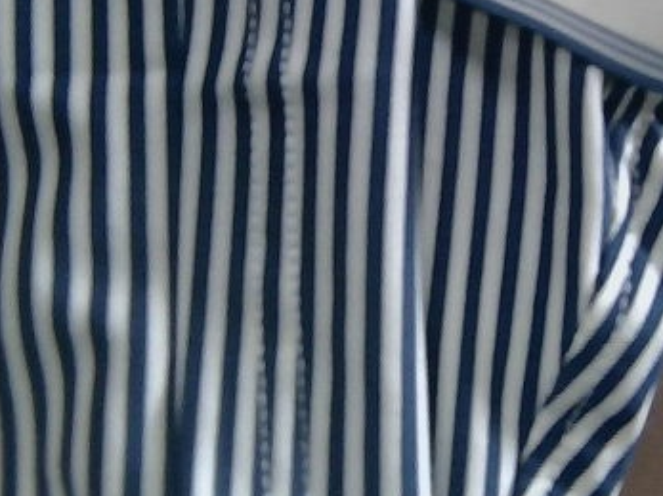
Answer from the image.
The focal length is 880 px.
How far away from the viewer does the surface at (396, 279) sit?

147 millimeters

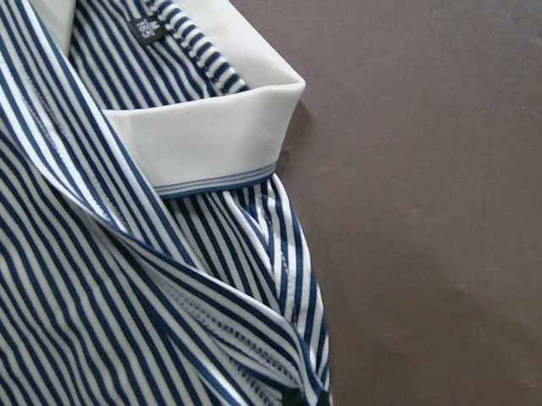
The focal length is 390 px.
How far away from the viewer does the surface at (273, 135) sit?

164 millimeters

